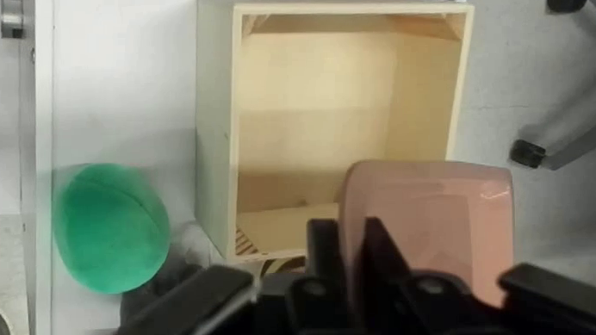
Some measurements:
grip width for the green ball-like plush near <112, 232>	6cm
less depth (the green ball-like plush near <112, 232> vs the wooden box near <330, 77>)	The green ball-like plush
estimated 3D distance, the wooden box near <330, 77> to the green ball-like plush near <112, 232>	17cm
